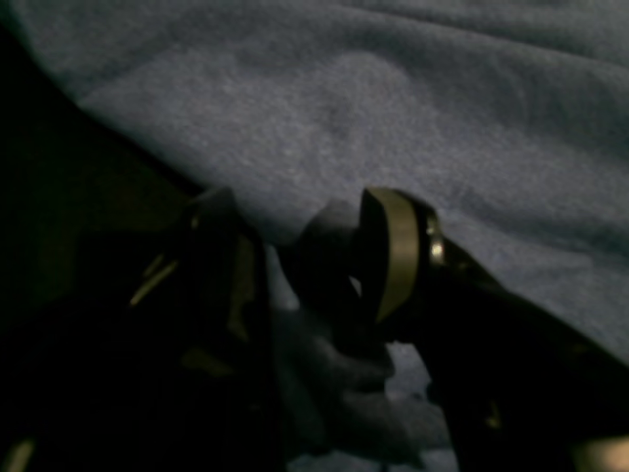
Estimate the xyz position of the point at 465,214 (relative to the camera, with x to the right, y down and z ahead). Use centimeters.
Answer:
(6.7, -1.0, 16.0)

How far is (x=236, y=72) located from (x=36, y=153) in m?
0.103

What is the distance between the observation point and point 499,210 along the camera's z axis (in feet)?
0.522

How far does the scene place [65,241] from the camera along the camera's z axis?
153 millimetres

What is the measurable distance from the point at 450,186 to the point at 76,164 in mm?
172

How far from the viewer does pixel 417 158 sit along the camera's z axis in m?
0.160

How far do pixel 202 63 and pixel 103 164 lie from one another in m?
0.066

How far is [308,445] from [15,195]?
0.166 meters

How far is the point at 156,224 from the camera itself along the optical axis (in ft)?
0.524

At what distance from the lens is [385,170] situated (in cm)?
15.4

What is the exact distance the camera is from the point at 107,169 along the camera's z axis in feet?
0.538

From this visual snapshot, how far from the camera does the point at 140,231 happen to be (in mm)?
158

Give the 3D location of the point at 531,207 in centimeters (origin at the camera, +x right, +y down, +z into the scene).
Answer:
(9.6, -1.3, 15.9)

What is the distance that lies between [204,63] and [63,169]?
0.082 meters

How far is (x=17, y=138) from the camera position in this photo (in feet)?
0.541

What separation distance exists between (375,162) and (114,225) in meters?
0.119

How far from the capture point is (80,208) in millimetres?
158

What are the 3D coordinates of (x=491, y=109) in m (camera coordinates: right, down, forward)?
(0.083, -0.060, 0.170)
